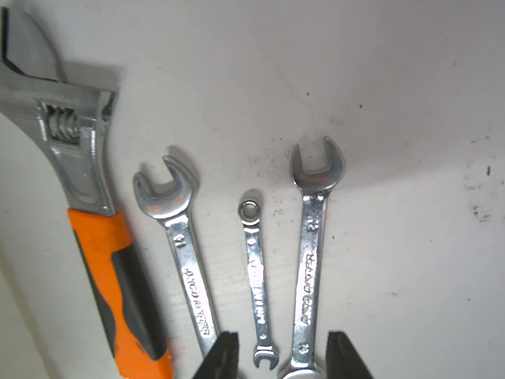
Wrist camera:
Prompt: How far is the wrenches seen at [310, 259] in front of your fingers, counting only the direction they point?
a) 4 in b) 2 in
Response: b

Prompt: is the gripper right of the wrenches seen at [310, 259]
a) Yes b) No
Response: b

